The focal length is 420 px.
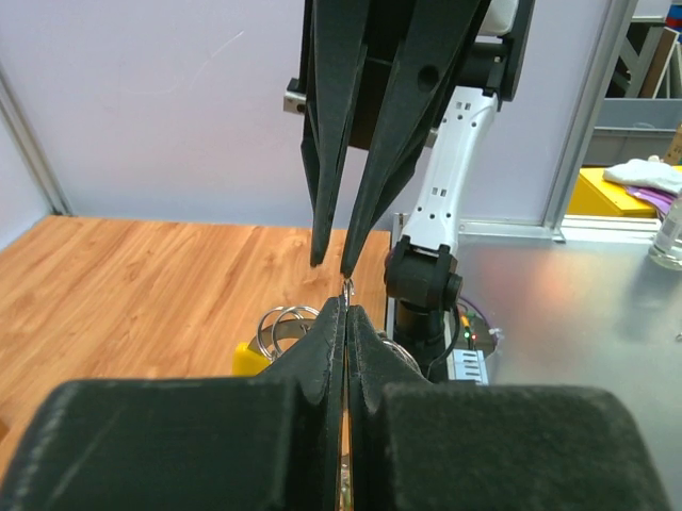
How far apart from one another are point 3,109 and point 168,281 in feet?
1.552

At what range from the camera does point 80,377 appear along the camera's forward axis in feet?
1.737

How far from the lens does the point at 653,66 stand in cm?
298.6

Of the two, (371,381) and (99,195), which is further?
(99,195)

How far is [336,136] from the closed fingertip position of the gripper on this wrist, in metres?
0.065

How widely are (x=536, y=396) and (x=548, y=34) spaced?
0.724 meters

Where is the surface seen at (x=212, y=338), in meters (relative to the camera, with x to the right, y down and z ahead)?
(-0.189, 0.110, 0.581)

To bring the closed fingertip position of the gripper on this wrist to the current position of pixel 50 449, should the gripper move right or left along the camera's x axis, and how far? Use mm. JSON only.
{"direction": "left", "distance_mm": 22}

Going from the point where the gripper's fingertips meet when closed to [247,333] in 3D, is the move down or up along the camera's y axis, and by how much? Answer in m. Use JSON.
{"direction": "down", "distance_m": 0.086}

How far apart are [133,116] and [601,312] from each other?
0.861 m

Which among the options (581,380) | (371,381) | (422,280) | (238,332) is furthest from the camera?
(238,332)

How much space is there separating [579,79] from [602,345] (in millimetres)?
404

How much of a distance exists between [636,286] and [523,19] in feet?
1.494

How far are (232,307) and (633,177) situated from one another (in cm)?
110.3

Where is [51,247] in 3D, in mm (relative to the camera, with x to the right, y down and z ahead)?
(-549, -22, 763)

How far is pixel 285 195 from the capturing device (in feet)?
2.735

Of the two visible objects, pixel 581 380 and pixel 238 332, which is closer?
pixel 581 380

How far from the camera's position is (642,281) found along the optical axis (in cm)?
66.3

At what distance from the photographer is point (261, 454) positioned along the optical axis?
0.032m

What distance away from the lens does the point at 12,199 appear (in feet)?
2.628

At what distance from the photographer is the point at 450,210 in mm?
473

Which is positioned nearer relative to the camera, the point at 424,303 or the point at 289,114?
the point at 424,303

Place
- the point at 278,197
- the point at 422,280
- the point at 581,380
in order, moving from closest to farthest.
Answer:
the point at 422,280, the point at 581,380, the point at 278,197

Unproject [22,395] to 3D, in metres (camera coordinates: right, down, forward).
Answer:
(-0.403, 0.169, 0.510)

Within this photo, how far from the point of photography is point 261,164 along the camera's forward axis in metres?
0.798

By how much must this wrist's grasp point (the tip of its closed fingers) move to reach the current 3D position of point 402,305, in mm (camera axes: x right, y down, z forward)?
(70, 40, 381)

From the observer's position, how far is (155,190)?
2.815 ft
